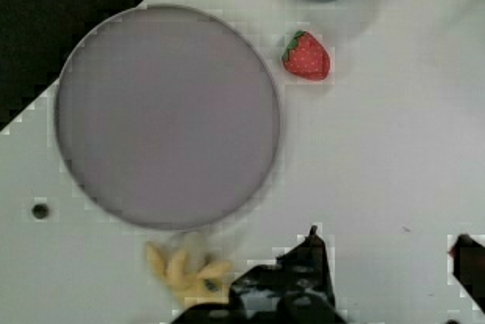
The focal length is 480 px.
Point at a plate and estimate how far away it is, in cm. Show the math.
Location: (166, 115)
Edge pixels: (55, 117), (279, 117)
Span in the image = 279 - 55 = 224 px
Real span ~ 23.8 cm
Depth = focal length * real span / span in the image = 480 * 23.8 / 224 = 51.0 cm
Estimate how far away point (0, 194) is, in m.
0.553
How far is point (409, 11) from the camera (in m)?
0.565
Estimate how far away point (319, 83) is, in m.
0.562
